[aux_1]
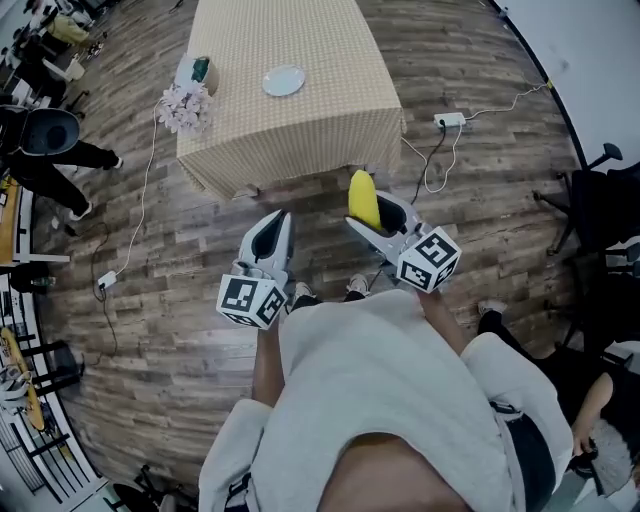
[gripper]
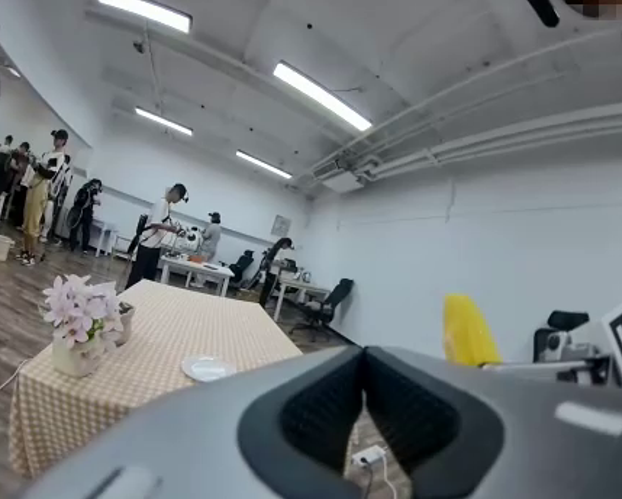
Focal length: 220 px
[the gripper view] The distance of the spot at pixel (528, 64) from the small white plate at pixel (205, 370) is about three hundred forty centimetres.
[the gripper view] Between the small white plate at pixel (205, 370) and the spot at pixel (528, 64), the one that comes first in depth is the small white plate at pixel (205, 370).
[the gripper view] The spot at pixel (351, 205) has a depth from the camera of four hundred thirty centimetres.
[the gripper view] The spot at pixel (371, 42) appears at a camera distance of one hundred seventy-eight centimetres.
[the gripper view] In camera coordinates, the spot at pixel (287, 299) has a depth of five hundred thirteen centimetres.
